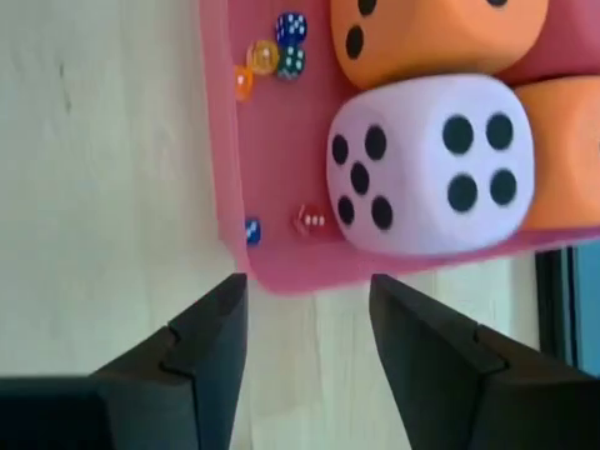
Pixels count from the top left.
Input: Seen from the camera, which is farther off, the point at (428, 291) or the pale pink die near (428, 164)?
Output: The point at (428, 291)
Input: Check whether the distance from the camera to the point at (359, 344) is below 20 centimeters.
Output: No
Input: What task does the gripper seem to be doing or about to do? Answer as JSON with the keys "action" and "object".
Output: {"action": "pick up or place", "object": "dice"}
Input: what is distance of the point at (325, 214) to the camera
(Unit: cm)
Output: 24.9 centimeters
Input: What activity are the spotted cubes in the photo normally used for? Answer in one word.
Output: Gaming
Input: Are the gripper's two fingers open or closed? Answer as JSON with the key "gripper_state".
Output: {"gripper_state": "open"}
